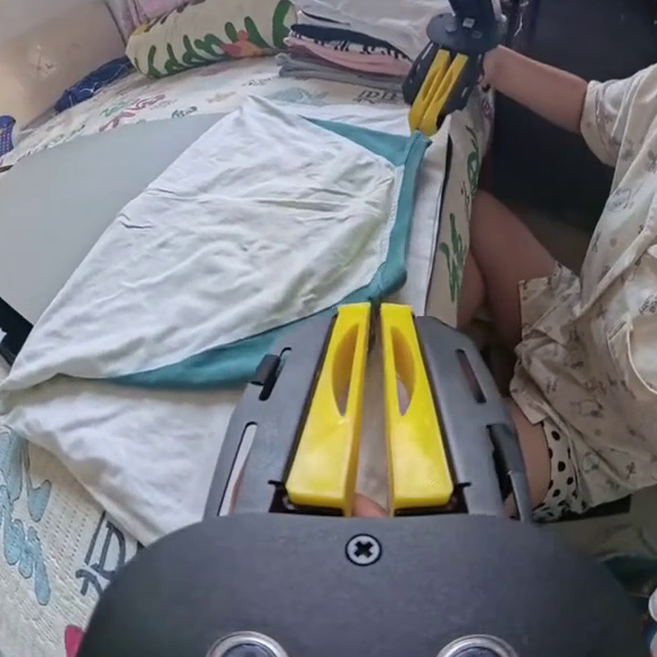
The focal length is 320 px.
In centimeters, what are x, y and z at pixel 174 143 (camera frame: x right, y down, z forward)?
(-33.9, -37.6, 56.8)

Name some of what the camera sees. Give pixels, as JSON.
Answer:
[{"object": "grey board", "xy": [50, 208]}]

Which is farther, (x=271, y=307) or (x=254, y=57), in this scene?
(x=254, y=57)

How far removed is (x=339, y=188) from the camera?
0.406 meters

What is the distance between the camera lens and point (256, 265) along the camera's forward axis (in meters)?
0.351

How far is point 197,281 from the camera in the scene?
35.1 cm

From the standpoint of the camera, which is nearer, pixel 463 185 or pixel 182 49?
pixel 463 185

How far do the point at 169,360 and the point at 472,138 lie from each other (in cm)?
73.2

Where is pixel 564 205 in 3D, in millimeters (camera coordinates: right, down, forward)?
(1081, -562, 1138)

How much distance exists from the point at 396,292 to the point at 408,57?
66.9 centimetres

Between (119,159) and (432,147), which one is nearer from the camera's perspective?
(432,147)

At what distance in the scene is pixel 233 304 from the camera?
329 millimetres

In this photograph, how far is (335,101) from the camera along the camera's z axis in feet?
2.069

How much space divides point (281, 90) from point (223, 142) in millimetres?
366

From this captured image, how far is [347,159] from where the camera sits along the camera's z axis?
444mm

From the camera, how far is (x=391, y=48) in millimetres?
579

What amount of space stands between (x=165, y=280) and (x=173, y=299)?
3.6 cm

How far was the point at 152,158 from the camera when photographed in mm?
547
